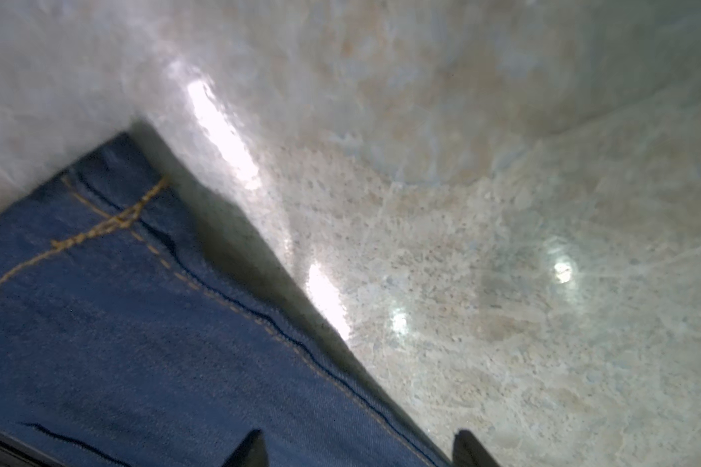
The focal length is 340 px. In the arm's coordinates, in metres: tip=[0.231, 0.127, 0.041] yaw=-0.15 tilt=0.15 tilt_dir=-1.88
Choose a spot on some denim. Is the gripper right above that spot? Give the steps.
Denim: at (77, 333)
Going straight down, the gripper lands at: (362, 343)
Gap right in the image ≈ -0.103 m
Gap up in the image ≈ 0.005 m
Image right, in the arm's axes = (cos(yaw), sin(yaw)) = (cos(-0.15), sin(-0.15)) = (0.989, -0.149)
Image up, in the arm's axes = (-sin(yaw), cos(yaw)) = (0.149, 0.989)
Move = gap right * image right + gap up * image up = -0.103 * (0.989, -0.149) + 0.005 * (0.149, 0.989) = (-0.101, 0.020) m
New position = tip + move = (0.231, 0.127) + (-0.101, 0.020) = (0.130, 0.147) m
Length of the move = sqrt((-0.101)^2 + 0.020^2) = 0.103 m
Lined up (within 0.02 m)? 0.103 >= 0.02, so no
